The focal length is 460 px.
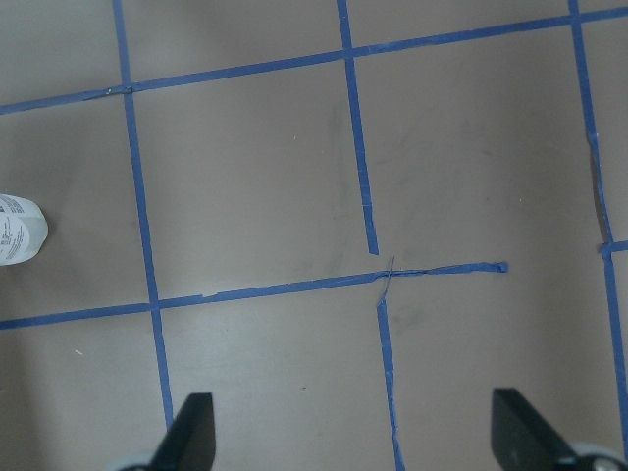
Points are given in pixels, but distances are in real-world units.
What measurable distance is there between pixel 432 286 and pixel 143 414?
0.345m

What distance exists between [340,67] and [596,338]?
389 mm

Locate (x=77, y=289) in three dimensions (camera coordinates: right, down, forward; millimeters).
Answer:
(-264, 59, 505)

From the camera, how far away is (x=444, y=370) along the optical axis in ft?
1.582

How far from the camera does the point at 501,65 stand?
473 millimetres

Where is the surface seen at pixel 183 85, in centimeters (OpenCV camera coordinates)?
(-14.2, -16.4, 49.3)

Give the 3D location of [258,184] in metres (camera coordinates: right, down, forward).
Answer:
(-0.061, -0.056, 0.490)

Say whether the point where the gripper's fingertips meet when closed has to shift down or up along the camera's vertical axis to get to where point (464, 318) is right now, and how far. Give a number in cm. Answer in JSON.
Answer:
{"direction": "down", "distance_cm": 2.8}

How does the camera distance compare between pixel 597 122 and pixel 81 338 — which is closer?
pixel 597 122

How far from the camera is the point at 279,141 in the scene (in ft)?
1.601

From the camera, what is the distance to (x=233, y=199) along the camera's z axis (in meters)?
0.492

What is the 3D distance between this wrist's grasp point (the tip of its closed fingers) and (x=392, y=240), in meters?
0.334

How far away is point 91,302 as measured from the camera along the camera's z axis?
0.504 m

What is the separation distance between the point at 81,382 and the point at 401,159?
0.428 meters

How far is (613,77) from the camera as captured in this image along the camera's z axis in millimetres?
466

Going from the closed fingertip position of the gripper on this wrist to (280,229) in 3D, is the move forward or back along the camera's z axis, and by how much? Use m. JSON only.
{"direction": "forward", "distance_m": 0.329}

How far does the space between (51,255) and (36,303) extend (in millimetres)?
57

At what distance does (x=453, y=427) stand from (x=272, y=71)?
426 millimetres

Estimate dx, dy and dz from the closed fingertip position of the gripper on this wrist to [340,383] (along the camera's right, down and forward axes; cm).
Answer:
(1.5, 9.9, 32.8)

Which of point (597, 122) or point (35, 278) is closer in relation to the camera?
point (597, 122)

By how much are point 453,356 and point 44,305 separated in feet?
1.483

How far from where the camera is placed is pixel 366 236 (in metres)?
0.485

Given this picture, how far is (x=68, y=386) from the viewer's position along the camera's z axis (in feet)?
1.663

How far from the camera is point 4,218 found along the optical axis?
1.415ft
